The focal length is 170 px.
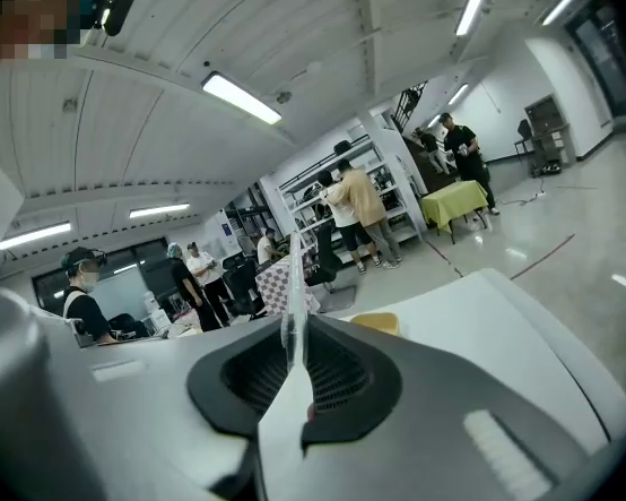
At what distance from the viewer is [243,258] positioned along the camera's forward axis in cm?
223.6

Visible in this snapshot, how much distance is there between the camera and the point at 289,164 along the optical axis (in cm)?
698.7

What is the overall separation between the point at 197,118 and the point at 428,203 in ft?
11.117

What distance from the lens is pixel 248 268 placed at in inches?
89.36

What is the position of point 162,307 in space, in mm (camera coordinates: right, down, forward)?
(-3811, 1534, 3394)

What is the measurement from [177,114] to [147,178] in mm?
1360

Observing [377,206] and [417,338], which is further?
[377,206]

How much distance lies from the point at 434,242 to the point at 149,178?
4.693 metres

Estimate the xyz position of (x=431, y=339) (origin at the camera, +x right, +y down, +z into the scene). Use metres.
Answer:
(0.217, 0.167, 0.266)

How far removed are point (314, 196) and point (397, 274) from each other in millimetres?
1935

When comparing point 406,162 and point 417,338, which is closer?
point 417,338

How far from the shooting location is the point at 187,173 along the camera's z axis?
256.7cm

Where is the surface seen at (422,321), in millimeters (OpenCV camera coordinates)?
(225, 150, 313)

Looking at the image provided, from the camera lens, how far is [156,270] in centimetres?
354.8

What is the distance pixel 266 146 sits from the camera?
10.350 feet

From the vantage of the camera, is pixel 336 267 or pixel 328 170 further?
pixel 328 170

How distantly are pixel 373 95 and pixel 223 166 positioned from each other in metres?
3.425

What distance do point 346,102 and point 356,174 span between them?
204.5 cm

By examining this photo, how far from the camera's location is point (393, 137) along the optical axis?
4128 mm

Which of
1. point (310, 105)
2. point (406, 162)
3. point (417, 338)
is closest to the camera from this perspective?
point (417, 338)

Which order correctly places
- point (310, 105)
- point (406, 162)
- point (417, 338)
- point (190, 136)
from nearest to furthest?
point (417, 338) < point (190, 136) < point (310, 105) < point (406, 162)

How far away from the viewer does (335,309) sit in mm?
2070

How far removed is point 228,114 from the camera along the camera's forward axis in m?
1.812
